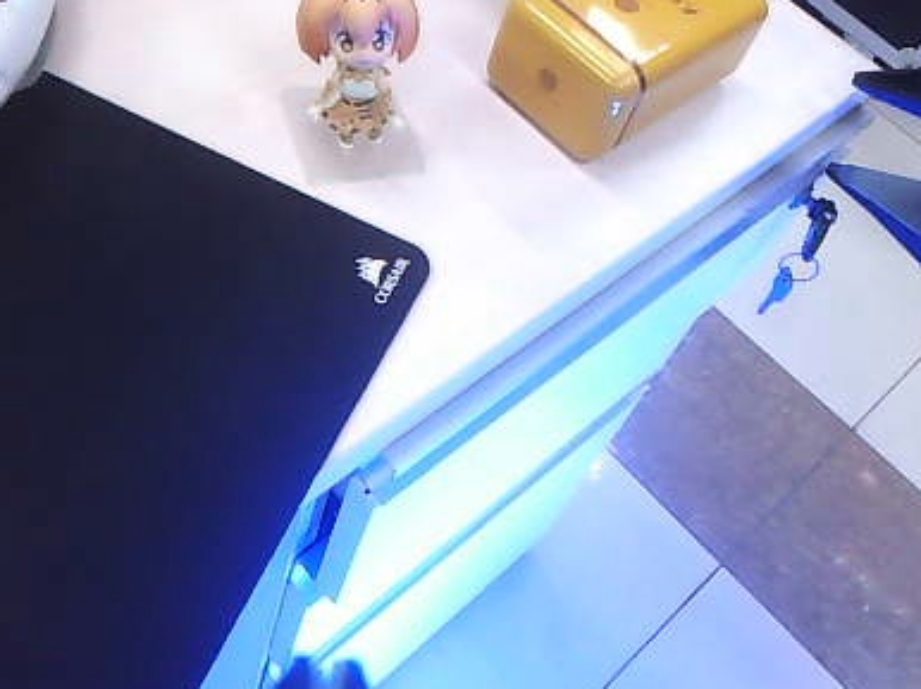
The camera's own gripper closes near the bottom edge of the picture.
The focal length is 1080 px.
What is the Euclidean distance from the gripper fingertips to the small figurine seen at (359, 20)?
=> 40.4 cm.
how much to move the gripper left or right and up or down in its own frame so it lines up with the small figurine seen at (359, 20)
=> 2.6 cm to the left / 6.5 cm down.
